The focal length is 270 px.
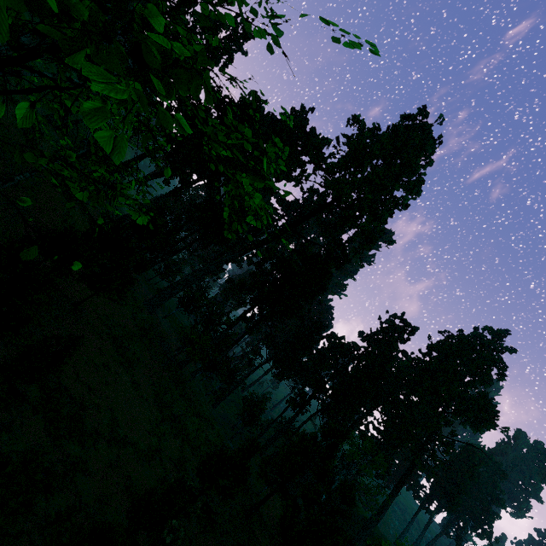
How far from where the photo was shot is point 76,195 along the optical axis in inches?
273

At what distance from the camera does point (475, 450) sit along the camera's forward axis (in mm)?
68438

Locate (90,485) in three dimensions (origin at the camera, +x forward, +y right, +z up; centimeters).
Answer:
(1170, -784, -912)

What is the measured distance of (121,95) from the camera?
2.03 meters

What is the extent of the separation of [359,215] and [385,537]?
69.1 m

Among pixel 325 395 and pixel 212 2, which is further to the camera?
pixel 325 395

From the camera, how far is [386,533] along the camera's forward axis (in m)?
72.3

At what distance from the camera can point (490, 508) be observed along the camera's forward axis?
6969 cm

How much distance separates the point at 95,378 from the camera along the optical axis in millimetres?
17156

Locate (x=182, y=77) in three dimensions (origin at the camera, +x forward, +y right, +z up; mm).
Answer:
(3445, -1147, 2471)

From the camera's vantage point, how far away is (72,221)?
25.3 m

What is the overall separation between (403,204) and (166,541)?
4447 cm

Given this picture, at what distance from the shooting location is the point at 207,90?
129 inches

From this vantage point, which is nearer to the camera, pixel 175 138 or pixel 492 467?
pixel 175 138

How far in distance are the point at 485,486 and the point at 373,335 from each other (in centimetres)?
6173

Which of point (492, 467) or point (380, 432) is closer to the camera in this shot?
point (380, 432)

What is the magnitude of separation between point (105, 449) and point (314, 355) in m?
40.2

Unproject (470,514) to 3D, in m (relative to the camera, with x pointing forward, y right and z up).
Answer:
(69.75, 50.46, -61.58)

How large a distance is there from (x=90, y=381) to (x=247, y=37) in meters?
45.7

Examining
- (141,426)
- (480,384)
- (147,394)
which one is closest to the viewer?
(141,426)

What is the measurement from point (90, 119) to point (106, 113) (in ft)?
0.47

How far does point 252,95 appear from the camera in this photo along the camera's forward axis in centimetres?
340

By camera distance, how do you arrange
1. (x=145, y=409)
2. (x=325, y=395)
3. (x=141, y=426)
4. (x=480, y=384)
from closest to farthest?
1. (x=141, y=426)
2. (x=145, y=409)
3. (x=325, y=395)
4. (x=480, y=384)
